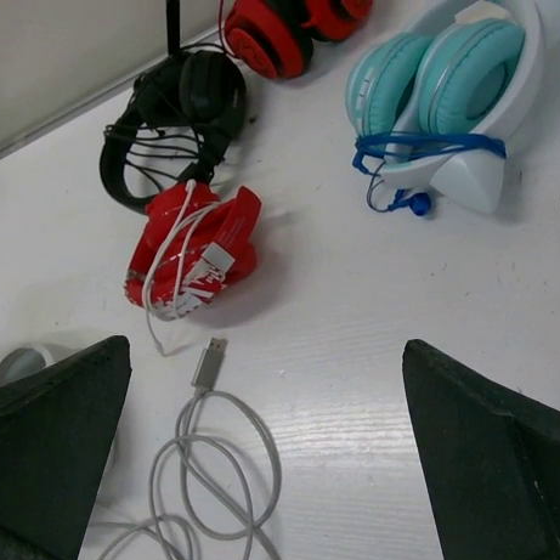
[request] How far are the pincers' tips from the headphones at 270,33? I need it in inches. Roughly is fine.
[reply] 15
